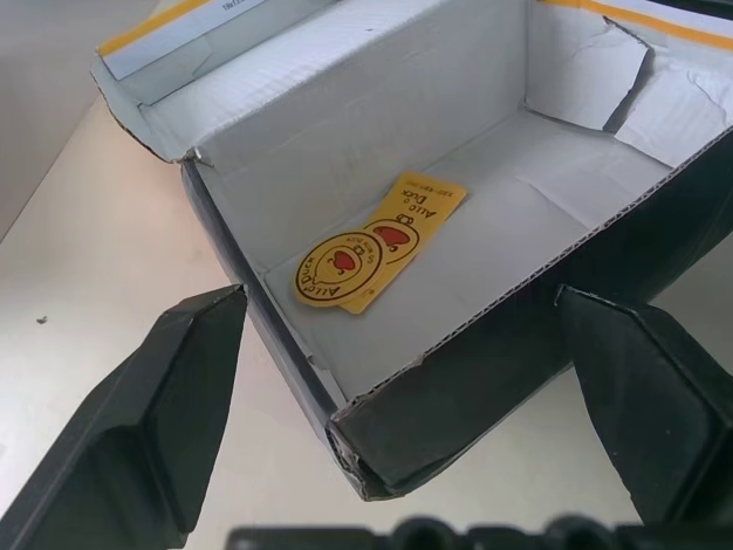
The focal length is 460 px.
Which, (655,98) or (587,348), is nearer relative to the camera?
(587,348)

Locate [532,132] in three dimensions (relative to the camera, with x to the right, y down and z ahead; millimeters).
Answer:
(83, -72, 231)

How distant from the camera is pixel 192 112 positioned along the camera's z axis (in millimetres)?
192

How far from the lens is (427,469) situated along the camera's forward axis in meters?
0.103

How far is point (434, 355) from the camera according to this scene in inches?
3.37

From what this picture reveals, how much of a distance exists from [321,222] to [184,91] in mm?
87

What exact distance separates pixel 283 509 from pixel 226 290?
0.361ft

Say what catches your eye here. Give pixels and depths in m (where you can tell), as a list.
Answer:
- yellow tag [370,242]: 0.213 m
- shoebox [483,383]

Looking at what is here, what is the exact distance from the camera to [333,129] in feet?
0.655

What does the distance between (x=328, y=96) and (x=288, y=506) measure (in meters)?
0.161

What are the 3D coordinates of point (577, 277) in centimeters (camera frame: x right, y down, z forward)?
(4.5, 0.1, 9.9)

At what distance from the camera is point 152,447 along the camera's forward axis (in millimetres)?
60

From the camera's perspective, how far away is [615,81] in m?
0.205

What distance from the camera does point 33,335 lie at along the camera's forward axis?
0.200 meters

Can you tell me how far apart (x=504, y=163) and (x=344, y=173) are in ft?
0.256

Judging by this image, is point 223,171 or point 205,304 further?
point 223,171

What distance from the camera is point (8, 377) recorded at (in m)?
0.193
